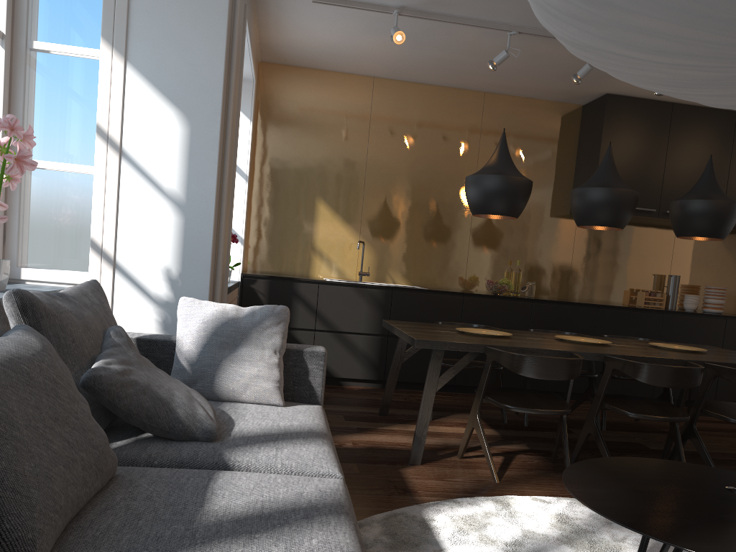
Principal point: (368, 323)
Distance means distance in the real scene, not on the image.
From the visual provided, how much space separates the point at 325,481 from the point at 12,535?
91cm

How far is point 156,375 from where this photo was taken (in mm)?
2121

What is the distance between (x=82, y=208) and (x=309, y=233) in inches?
645

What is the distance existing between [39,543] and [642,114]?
6064 mm

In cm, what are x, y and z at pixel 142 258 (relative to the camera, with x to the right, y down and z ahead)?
(-108, -31, 306)

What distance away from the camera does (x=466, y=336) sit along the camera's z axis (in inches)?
149

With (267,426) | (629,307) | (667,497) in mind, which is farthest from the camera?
(629,307)

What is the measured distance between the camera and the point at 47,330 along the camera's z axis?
185 centimetres

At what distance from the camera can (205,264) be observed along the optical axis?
3099mm

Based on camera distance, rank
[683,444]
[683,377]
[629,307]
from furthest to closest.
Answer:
[629,307]
[683,444]
[683,377]

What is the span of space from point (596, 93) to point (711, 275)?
2.31 metres

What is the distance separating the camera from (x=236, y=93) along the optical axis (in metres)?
3.71

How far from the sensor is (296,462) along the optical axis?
6.42ft

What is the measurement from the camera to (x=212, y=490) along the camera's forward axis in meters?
1.60

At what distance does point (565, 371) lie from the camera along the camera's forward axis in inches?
126

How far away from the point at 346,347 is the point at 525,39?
9.02 ft

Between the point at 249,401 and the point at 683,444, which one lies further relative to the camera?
the point at 683,444

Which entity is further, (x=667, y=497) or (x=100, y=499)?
(x=667, y=497)

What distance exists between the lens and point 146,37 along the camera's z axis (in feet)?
9.71

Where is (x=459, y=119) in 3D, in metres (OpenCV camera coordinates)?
(0.87, -1.94, 6.05)

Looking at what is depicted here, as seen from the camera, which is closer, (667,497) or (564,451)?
(667,497)

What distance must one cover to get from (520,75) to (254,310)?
3.88m

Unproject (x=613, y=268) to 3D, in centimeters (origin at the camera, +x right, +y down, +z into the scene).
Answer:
(248, -56, 641)
